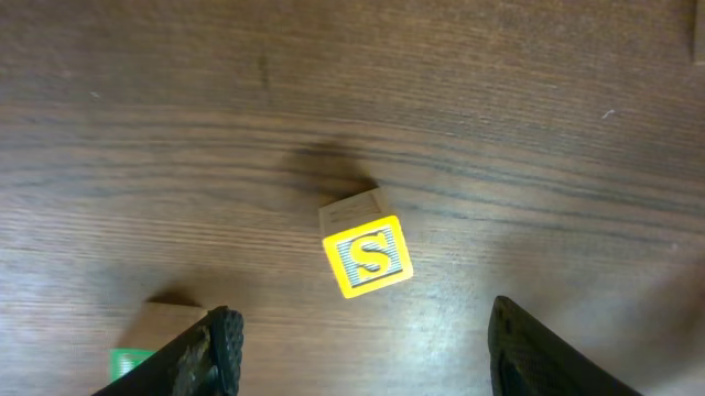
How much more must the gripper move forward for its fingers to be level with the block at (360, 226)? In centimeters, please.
Around 4.7 cm forward.
